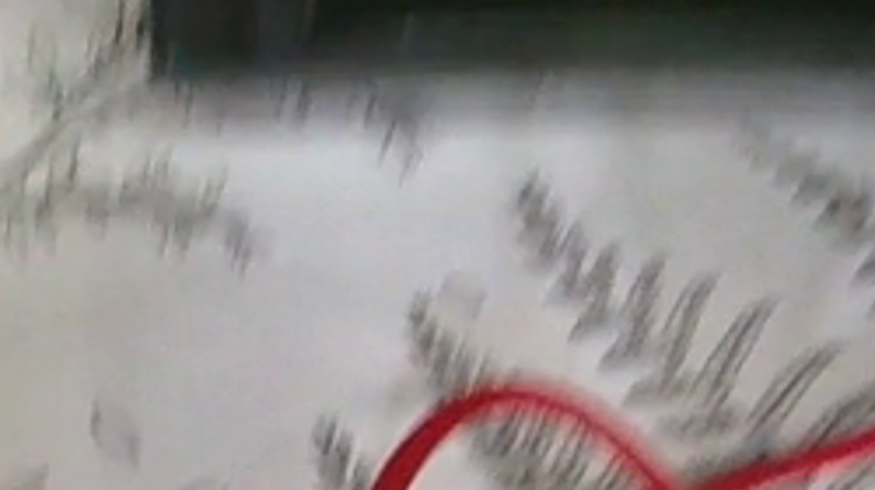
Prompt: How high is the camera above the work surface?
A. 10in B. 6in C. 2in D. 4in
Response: B.

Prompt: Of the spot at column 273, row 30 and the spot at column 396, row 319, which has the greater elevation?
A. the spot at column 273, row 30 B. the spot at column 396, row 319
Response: A.

